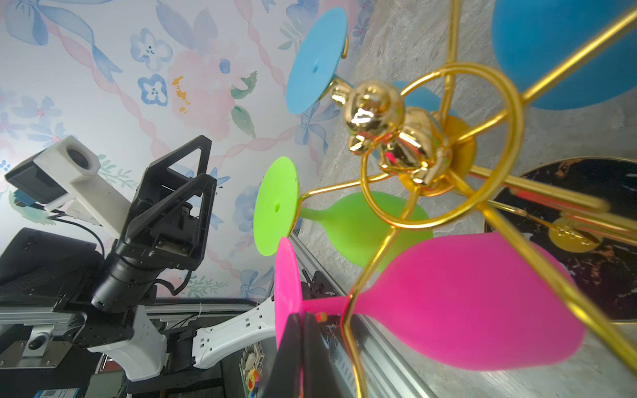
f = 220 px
Which lies at the greater depth: the spot at (231, 196) or the spot at (288, 345)?
Answer: spot at (231, 196)
Check: the spot at (284, 45) nearer than 0.2 metres to camera? Answer yes or no.
Answer: no
Work out how much farther the spot at (147, 144) lies from the camera than the spot at (566, 172) does. Use meters. Number only.
Answer: 0.267
